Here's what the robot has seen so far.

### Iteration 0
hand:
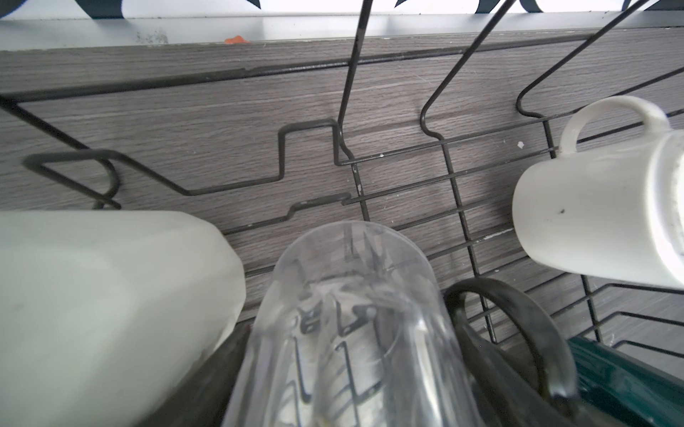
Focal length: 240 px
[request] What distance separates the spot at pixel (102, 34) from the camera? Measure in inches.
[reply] 6.7
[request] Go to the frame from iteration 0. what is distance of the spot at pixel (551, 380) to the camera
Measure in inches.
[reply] 3.4
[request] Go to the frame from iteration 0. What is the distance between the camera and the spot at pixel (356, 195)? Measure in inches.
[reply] 7.2

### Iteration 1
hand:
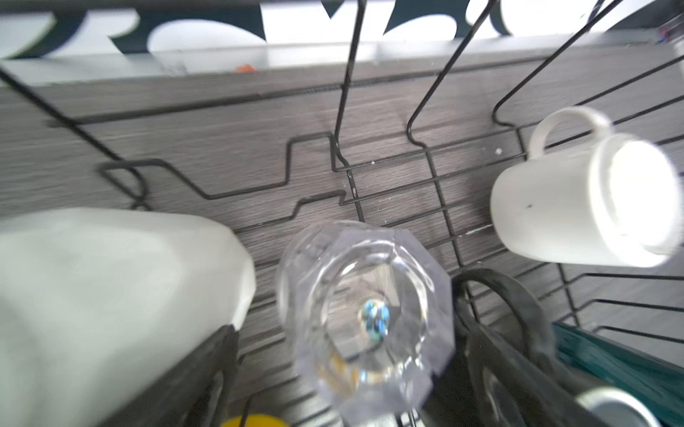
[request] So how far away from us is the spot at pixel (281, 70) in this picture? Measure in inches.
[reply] 8.4
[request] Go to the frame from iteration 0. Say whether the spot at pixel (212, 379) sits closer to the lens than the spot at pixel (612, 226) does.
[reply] yes
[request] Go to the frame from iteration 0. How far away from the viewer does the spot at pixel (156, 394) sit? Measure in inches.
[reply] 2.4

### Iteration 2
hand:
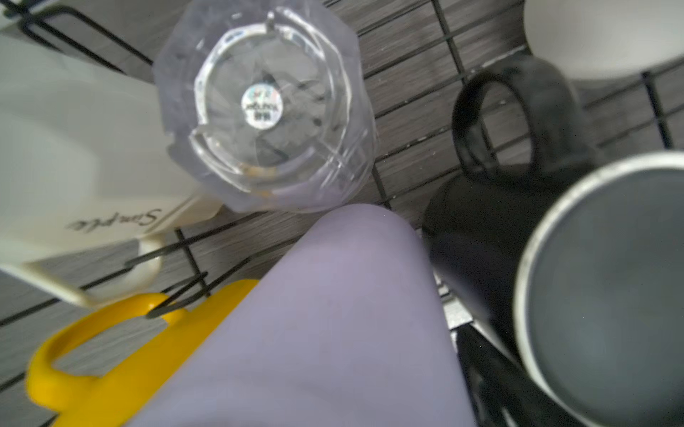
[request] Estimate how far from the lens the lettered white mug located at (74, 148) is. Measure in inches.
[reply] 2.9
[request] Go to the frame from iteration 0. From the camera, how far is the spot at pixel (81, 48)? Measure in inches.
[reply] 6.0
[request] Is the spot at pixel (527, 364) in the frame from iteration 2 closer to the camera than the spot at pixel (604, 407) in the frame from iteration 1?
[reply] yes
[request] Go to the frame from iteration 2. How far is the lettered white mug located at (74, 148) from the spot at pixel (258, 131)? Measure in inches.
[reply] 2.3
